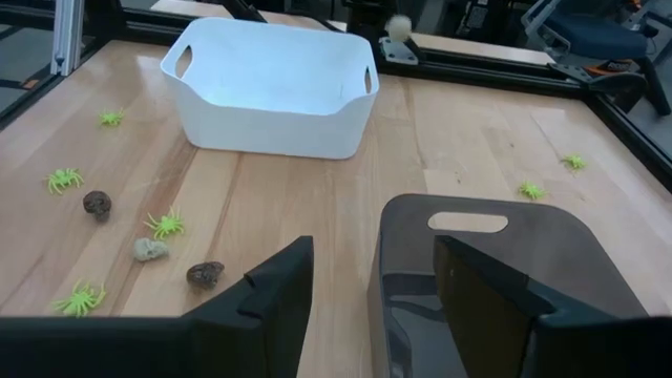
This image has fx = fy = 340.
In this wrist-camera image, is the white tray located at (x=274, y=98) closer to the camera than the dark brown trinket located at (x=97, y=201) or farther from it? farther
right or left: where does the green spider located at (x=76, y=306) have to go to get to the white tray located at (x=274, y=98)? right
Looking at the image, is the dark brown trinket to the left or to the right of the gripper's fingertips? left
On screen, must the green spider move down or up to reach the dark brown trinket? up
Is the green spider a place that the white tray located at (x=274, y=98) reaches by moving closer to the camera or farther from the camera? closer
As seen in the frame, should the green spider be carried up or down to reach the white tray located at (x=274, y=98)? up
